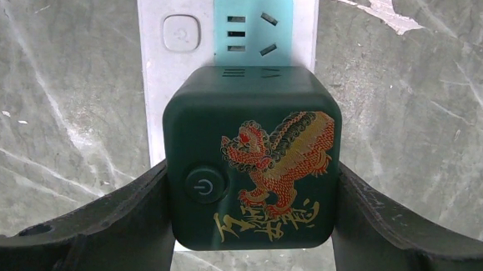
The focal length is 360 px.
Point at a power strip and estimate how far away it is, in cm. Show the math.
Position in the image: (198, 34)
Opposite edges: (141, 42), (315, 42)
Span in the image = 315 − 141 = 174 px
Actual span ≈ 7.7 cm
Depth = focal length × actual span ÷ span in the image = 360 × 7.7 ÷ 174 = 15.9 cm
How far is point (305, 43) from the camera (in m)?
0.162
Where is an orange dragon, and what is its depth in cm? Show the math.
Position in the image: (281, 157)
Opposite edges: (276, 127), (291, 207)
Span in the image = √((291 − 276)² + (207 − 127)²) = 81 px
Actual span ≈ 2.7 cm
Depth = focal length × actual span ÷ span in the image = 360 × 2.7 ÷ 81 = 12.0 cm
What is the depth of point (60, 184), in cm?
20.7
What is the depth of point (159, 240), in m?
0.114
